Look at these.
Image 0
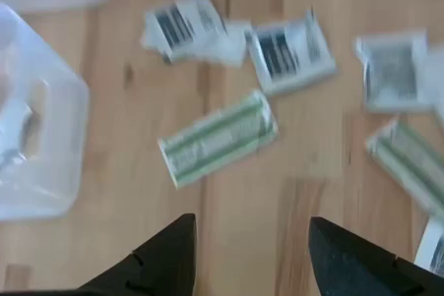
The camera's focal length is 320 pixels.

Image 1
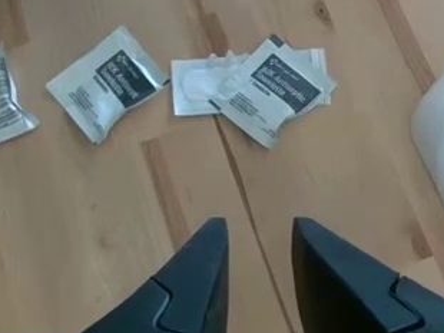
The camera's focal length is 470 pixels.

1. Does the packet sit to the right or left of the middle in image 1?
Left.
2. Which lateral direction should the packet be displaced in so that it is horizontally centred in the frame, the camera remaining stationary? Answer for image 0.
Left.
